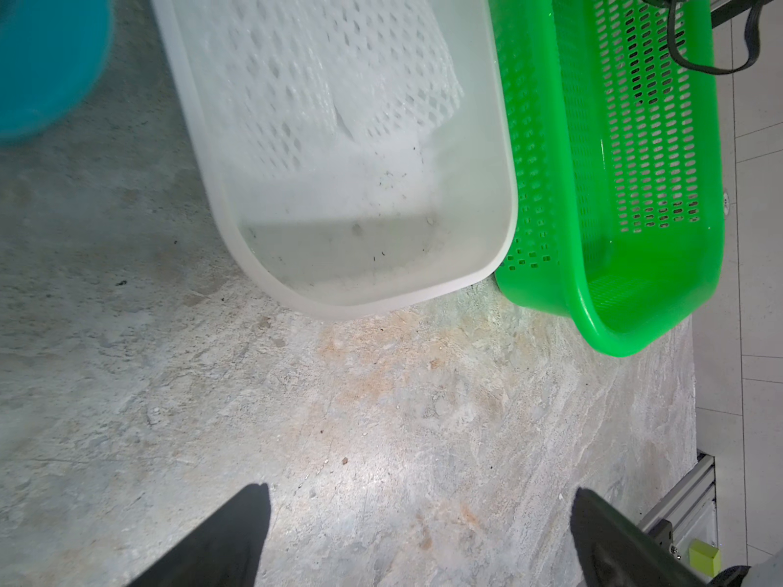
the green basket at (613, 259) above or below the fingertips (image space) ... above
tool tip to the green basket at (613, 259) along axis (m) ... 0.299
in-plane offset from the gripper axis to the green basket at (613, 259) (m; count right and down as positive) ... (0.218, 0.037)
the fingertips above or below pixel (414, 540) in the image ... above
